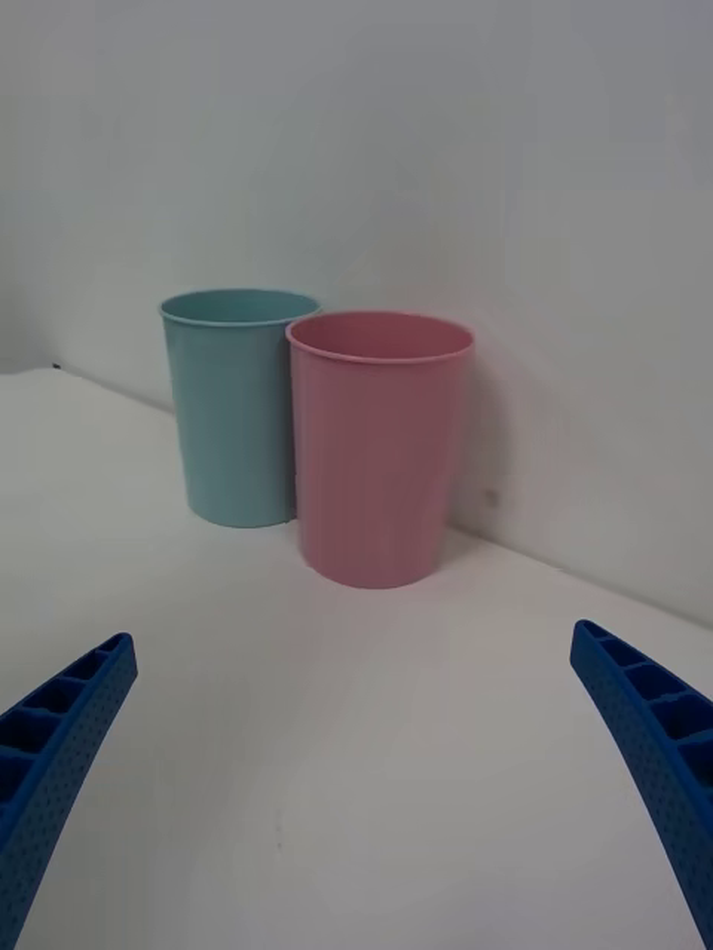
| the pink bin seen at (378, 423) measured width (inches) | 6 |
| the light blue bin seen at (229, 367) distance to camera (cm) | 53 |
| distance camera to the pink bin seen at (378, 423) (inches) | 18 |
